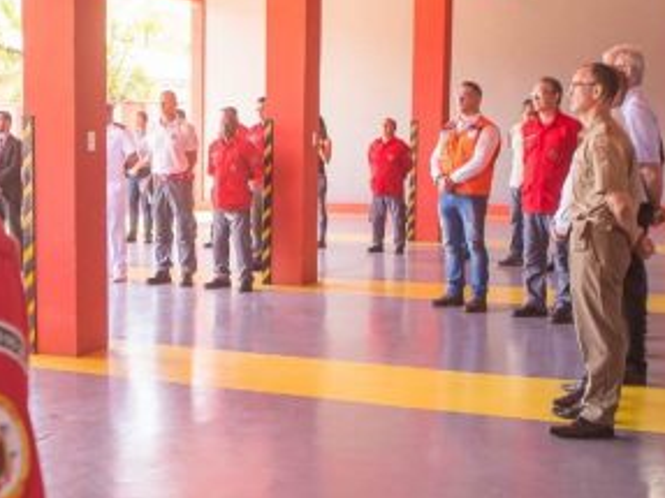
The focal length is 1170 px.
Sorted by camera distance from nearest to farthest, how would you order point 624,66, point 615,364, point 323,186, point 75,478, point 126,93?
point 75,478
point 615,364
point 624,66
point 323,186
point 126,93

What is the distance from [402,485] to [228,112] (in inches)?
287

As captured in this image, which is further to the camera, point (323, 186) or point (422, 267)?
point (323, 186)

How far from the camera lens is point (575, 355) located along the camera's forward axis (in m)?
8.41

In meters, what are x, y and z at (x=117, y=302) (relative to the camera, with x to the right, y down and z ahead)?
(-2.00, 0.49, 10.76)

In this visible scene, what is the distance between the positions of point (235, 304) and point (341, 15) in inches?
506

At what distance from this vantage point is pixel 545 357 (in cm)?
832

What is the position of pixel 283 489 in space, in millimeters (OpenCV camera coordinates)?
(-211, 1049, 5077)

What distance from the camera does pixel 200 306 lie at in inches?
413

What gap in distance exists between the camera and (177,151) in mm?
11955

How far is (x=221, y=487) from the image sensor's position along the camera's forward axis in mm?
5069

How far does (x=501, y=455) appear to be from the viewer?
18.9 feet

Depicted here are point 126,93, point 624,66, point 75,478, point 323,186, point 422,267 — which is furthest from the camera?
point 126,93

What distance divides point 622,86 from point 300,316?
393cm

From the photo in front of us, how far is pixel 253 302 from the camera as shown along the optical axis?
10836 mm

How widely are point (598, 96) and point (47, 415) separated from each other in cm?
335

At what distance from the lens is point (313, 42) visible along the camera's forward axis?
12.1 m

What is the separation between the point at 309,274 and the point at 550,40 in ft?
35.0

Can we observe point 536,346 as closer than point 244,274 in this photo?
Yes

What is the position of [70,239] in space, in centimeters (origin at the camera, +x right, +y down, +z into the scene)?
(-183, -7, 807)

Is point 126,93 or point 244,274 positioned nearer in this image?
point 244,274

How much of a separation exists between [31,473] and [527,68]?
2104cm

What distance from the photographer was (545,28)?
21.3m
